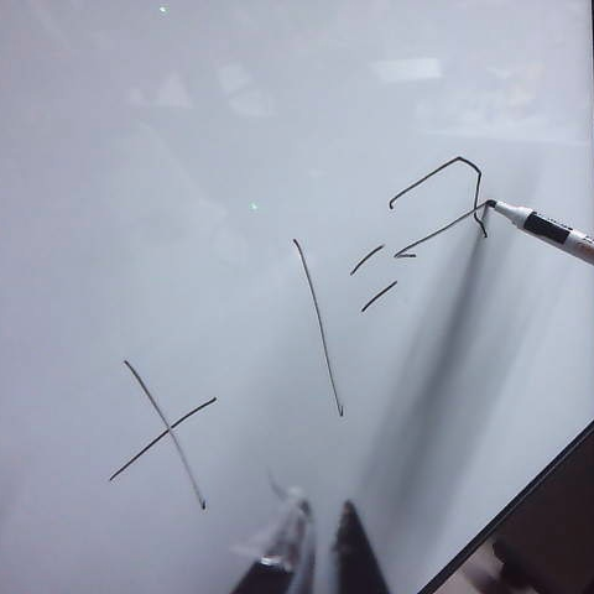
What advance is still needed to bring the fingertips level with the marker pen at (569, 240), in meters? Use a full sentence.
Counting only the direction the gripper points, the marker pen at (569, 240) is ahead of the jaw tips by 0.254m.
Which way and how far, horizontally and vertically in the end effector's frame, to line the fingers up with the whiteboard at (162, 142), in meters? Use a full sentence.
The in-plane displacement from the gripper axis to the whiteboard at (162, 142) amounts to 0.084m left and 0.021m up.
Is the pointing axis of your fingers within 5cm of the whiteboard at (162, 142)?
no
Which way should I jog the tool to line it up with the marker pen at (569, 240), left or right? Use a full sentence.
Relative to the gripper, the marker pen at (569, 240) is on the right.
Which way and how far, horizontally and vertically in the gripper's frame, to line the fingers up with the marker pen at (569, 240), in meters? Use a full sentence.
Aligning the claw with the marker pen at (569, 240) in the gripper's frame takes 0.124m right and 0.056m down.
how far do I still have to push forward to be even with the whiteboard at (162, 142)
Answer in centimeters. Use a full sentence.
Counting only the direction the gripper points, the whiteboard at (162, 142) is ahead of the jaw tips by 17.6cm.
